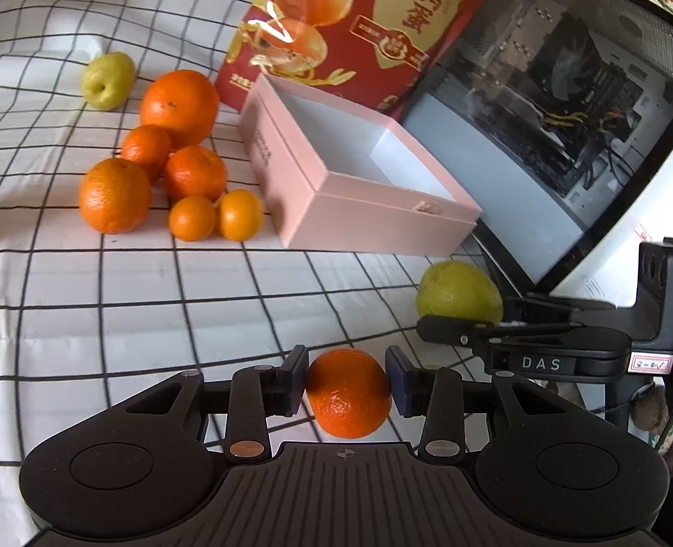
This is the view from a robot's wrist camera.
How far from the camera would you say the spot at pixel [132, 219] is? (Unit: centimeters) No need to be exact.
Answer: 16 cm.
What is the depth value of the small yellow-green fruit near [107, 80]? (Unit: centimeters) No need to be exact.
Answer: 21 cm.
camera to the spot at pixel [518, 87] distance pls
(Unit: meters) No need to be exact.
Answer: 0.35 m.
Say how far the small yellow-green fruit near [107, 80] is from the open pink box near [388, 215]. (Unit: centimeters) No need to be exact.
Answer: 29 cm.
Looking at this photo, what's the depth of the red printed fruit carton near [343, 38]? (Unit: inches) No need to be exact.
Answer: 12 in.
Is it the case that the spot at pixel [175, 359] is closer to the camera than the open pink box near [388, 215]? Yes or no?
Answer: Yes.
